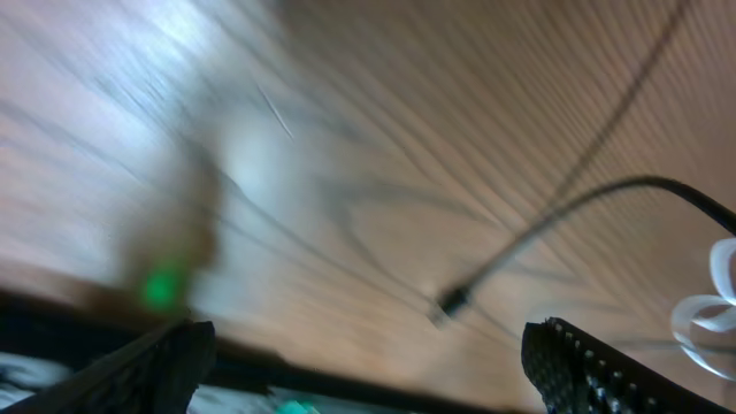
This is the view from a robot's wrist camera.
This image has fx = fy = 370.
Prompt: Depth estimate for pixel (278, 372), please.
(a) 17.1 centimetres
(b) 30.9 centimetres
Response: (b) 30.9 centimetres

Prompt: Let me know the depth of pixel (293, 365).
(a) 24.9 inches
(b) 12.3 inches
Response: (b) 12.3 inches

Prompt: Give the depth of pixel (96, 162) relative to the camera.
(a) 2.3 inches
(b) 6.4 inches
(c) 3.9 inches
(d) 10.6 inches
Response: (b) 6.4 inches

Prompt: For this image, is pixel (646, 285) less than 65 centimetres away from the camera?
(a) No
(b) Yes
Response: (b) Yes

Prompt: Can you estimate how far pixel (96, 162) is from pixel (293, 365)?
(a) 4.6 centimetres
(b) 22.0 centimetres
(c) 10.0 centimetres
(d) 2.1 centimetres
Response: (b) 22.0 centimetres

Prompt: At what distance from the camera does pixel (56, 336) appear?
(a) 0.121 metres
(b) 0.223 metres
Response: (b) 0.223 metres

